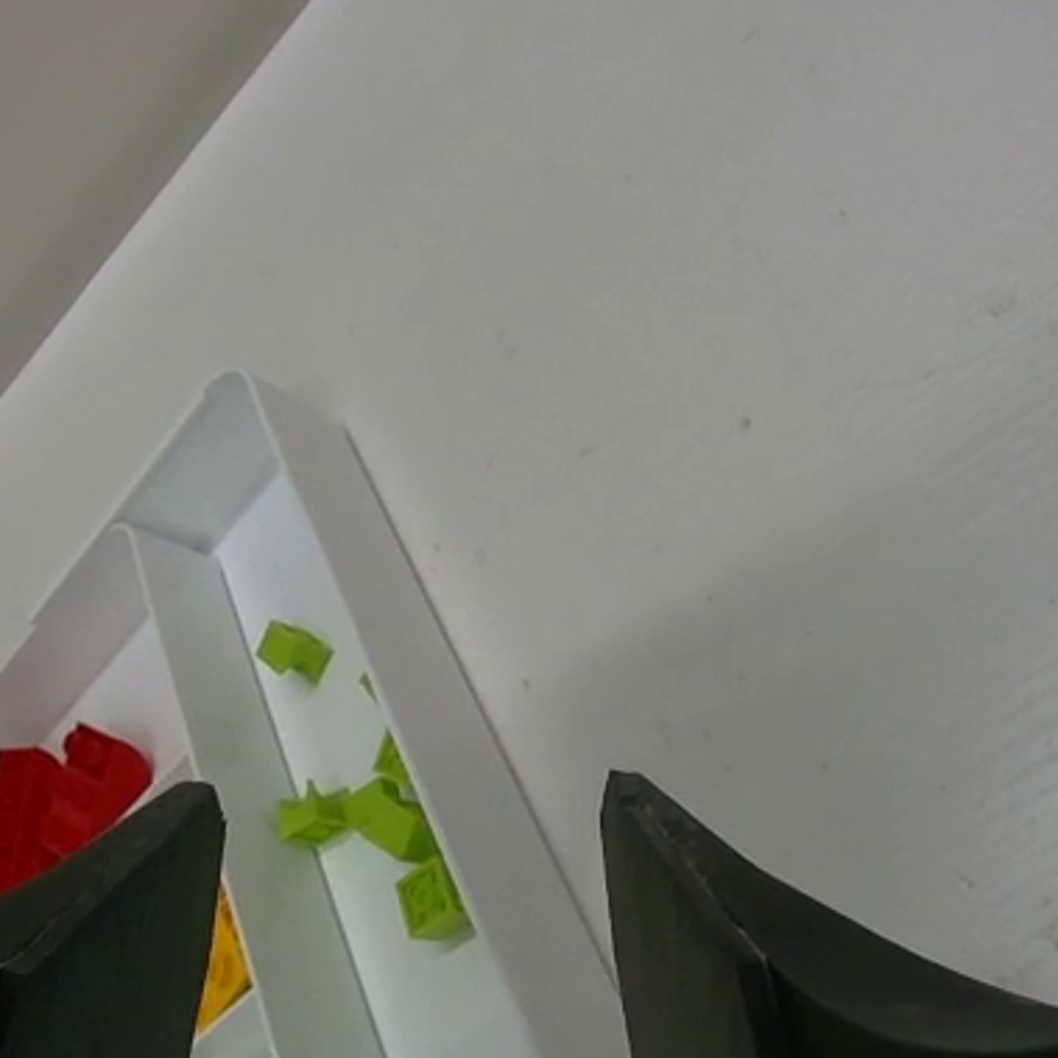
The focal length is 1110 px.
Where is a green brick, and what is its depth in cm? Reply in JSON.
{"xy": [434, 914], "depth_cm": 28.1}
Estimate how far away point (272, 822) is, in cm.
32.6
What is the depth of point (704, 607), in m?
0.27
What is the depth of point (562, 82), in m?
0.35
